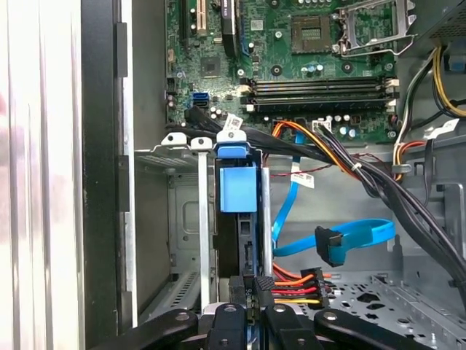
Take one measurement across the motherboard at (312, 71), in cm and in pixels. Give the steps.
Real size: about 24.4 cm
Edge pixels: (167, 71), (395, 71)
Size in the image = 395 - 167 = 228 px
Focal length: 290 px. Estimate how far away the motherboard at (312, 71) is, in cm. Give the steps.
Depth = focal length * real size / size in the image = 290 * 24.4 / 228 = 31.0 cm
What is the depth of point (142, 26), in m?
0.248
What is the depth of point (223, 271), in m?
0.173
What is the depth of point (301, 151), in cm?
25.3
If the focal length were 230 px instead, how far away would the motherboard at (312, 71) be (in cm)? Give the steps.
Depth = focal length * real size / size in the image = 230 * 24.4 / 228 = 24.6 cm
